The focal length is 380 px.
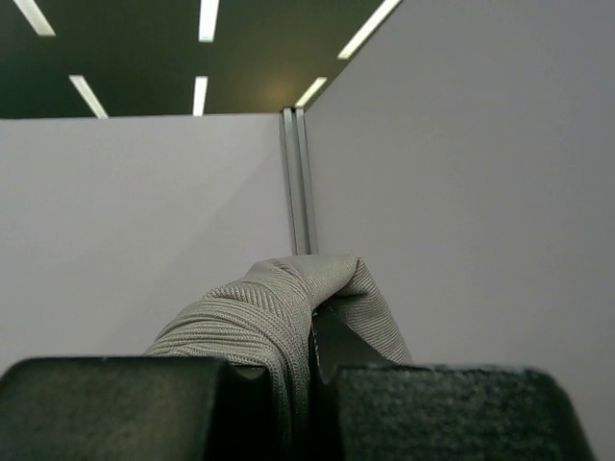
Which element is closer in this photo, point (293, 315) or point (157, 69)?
point (293, 315)

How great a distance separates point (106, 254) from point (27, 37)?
8.886ft

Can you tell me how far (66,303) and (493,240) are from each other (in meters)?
0.543

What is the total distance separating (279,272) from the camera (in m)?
0.103

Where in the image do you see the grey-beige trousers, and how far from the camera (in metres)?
(258, 306), 0.086 metres

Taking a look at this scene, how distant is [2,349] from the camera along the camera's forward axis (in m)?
0.498

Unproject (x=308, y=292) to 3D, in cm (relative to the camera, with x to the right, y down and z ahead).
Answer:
(0.0, 1.6, 10.0)

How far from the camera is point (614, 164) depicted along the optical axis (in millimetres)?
191

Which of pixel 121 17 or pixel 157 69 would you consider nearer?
pixel 121 17

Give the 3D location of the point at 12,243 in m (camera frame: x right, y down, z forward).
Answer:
(-0.410, 0.014, 0.516)

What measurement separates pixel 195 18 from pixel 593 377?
3016 mm

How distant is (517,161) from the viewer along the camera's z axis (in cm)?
24.5

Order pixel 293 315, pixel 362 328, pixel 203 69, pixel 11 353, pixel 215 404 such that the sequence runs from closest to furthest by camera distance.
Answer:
pixel 215 404 → pixel 293 315 → pixel 362 328 → pixel 11 353 → pixel 203 69

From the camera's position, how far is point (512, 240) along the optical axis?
0.836ft

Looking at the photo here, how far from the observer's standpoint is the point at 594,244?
204 millimetres

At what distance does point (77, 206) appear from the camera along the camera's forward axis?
541mm

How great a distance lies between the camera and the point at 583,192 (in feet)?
0.677

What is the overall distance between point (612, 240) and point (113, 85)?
3.598 m
